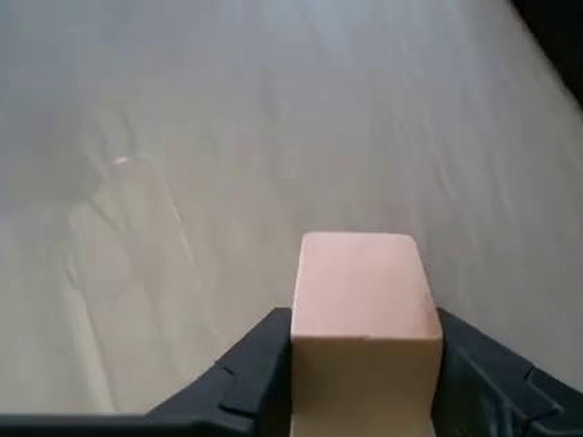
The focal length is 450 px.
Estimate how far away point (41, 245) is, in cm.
13.9
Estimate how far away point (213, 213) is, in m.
0.141
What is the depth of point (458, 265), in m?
0.135
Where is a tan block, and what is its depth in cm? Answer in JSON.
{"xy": [365, 329], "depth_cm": 8.7}
